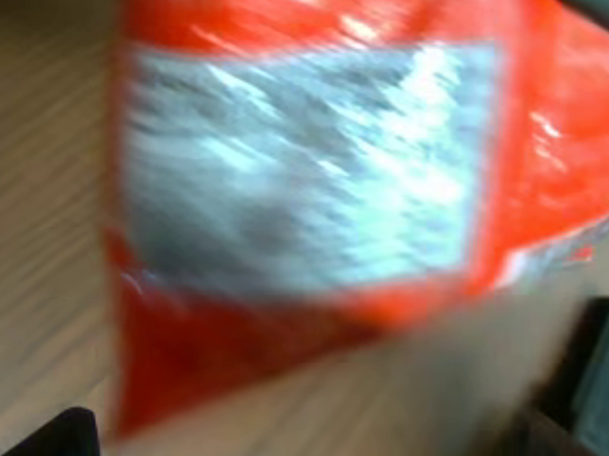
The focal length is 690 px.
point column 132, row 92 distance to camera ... 70mm.
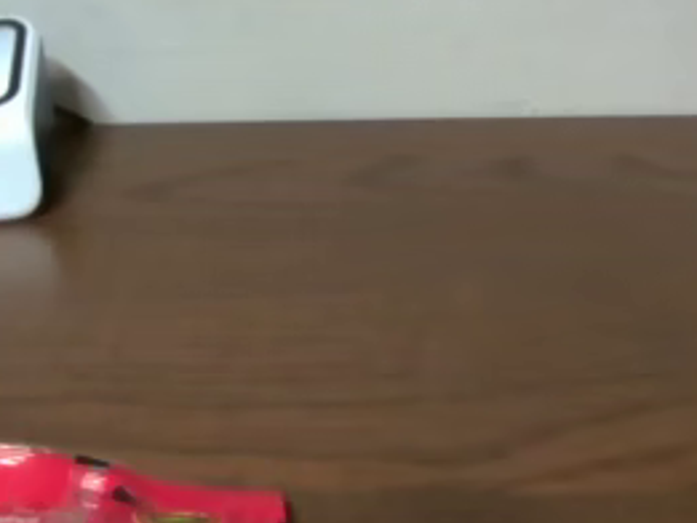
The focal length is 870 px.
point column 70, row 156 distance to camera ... 573mm.
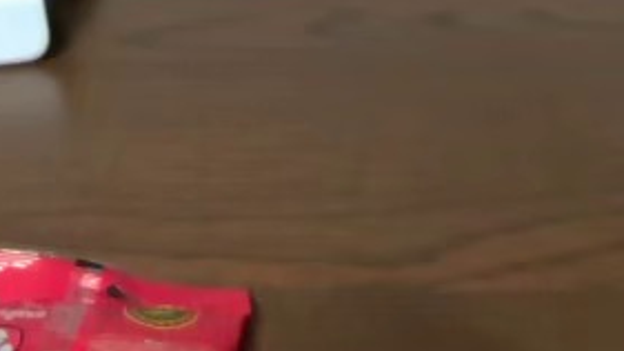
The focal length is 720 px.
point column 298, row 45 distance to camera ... 506mm.
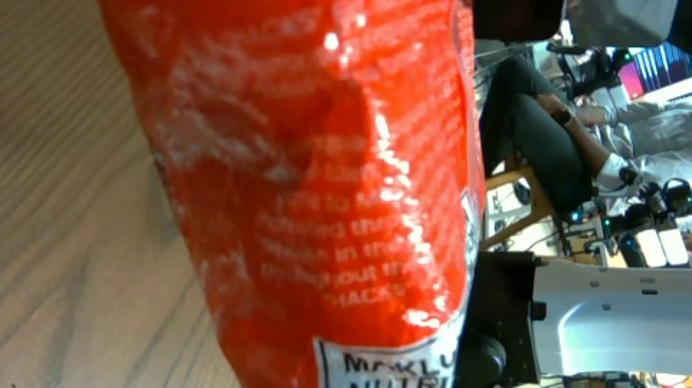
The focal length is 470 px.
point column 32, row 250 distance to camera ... 235mm.
